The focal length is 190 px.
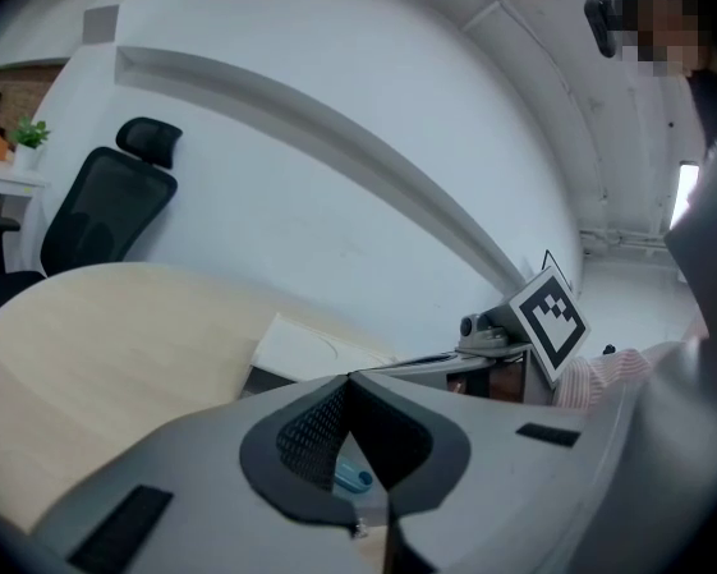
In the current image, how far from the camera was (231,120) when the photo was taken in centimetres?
55.1

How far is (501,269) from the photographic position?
127.1 cm

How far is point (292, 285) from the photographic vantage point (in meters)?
0.810

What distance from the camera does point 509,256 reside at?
3.586ft

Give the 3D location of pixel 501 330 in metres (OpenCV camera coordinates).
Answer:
(0.112, 0.035, 0.132)

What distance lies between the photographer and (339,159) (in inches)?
29.42

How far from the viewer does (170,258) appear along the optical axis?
606 mm

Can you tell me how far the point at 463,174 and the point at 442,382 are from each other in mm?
1066

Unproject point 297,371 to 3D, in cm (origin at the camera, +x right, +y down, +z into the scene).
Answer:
(-6.8, 9.6, 20.3)

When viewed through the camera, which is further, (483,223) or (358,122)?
(483,223)

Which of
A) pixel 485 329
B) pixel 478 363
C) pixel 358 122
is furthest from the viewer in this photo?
pixel 358 122

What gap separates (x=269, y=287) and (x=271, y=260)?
0.383 feet

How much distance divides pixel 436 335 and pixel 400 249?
0.618 metres

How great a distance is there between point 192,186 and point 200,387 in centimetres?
81.5

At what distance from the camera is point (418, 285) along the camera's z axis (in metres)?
1.038

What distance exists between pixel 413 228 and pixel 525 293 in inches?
35.59

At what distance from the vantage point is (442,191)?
800 millimetres

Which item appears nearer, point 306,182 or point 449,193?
point 306,182

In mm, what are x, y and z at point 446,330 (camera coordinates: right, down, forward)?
(578, 288, 1201)

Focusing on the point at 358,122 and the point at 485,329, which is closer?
the point at 485,329

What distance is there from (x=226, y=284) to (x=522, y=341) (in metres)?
0.716

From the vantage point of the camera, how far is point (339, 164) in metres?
0.753

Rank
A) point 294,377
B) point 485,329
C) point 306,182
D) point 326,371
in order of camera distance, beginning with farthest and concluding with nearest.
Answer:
point 306,182 > point 326,371 > point 294,377 > point 485,329
